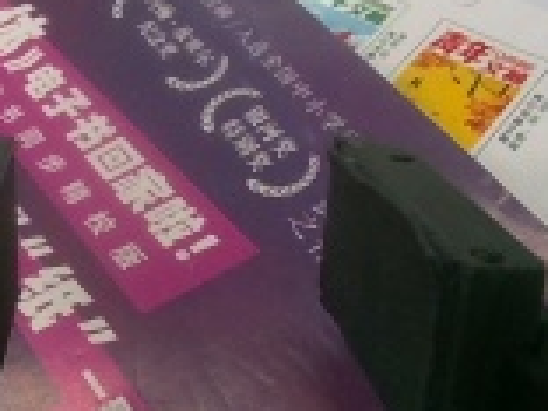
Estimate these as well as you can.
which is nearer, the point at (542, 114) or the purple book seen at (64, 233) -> purple book seen at (64, 233)
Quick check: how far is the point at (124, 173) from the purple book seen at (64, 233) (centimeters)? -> 1.7
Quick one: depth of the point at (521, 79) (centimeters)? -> 17.1
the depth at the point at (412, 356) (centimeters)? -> 8.2
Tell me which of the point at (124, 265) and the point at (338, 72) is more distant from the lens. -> point at (338, 72)
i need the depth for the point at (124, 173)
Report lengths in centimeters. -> 14.9
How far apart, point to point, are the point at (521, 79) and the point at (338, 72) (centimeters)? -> 3.9
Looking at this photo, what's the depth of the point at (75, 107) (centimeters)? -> 16.0
